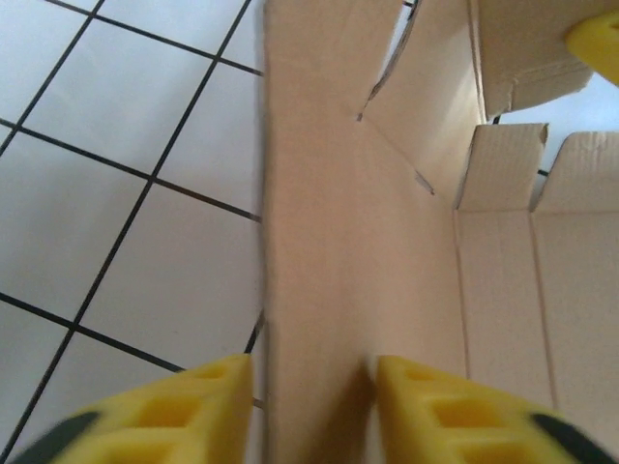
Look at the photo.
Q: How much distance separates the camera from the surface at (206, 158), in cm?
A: About 25.2 cm.
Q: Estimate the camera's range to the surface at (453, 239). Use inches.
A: About 9.0 in.
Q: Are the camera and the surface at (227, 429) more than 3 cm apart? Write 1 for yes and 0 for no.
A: 1
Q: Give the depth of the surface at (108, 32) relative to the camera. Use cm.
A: About 27.4 cm.
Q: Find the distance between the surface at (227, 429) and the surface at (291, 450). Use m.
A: About 0.016 m.
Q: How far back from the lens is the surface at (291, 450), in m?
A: About 0.071 m.
